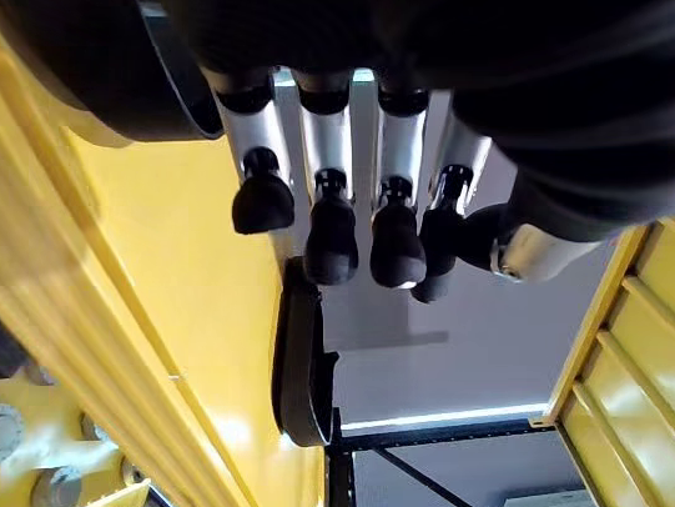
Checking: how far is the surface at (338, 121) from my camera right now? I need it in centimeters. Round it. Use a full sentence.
From the viewpoint of this photo, the surface at (338, 121) is 12cm away.

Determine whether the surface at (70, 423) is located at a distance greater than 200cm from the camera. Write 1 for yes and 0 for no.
0

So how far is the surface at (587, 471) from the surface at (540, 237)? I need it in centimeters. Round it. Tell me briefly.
Straight-line distance, the surface at (587, 471) to the surface at (540, 237): 142cm.

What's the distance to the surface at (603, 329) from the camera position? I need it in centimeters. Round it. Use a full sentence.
Relative to the camera, the surface at (603, 329) sits at a depth of 99cm.

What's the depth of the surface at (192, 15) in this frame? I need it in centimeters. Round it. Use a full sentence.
The camera sees the surface at (192, 15) at a depth of 7cm.

